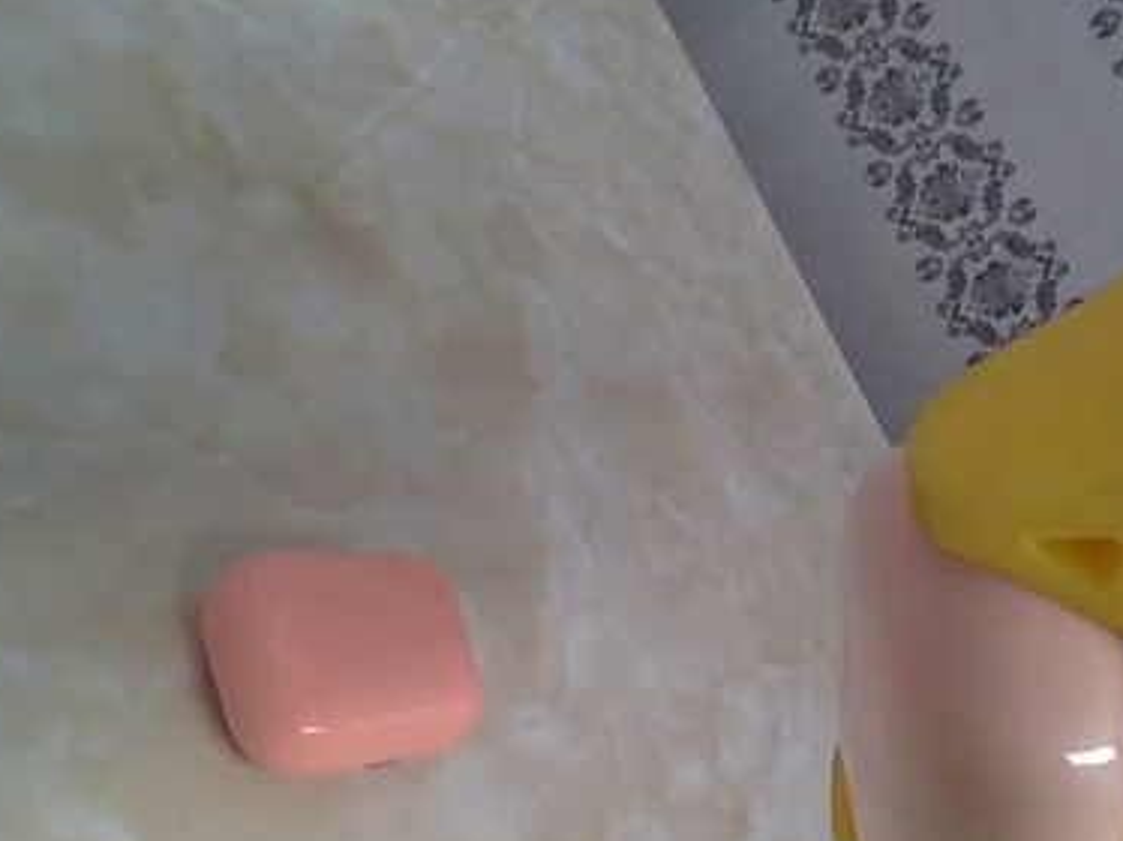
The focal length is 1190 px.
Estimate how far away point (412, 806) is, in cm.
25.0
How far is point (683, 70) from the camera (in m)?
0.595
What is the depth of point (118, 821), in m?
0.197
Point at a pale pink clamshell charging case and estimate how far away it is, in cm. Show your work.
Location: (337, 650)
Edges: (322, 552), (361, 767)
Span in the image = √((361 - 322)² + (767 - 552)²) = 219 px
Real span ≈ 4.3 cm
Depth = focal length × real span / span in the image = 1190 × 4.3 / 219 = 23.4 cm
